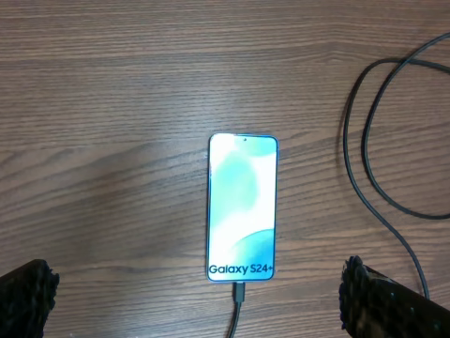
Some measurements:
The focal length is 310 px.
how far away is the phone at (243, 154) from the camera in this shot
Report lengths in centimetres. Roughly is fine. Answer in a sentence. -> The distance from the camera to the phone at (243, 154) is 33 cm.
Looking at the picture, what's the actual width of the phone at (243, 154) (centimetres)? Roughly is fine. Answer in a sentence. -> The breadth of the phone at (243, 154) is about 7 cm.
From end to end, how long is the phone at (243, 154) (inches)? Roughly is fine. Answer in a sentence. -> End to end, the phone at (243, 154) spans about 6 in.
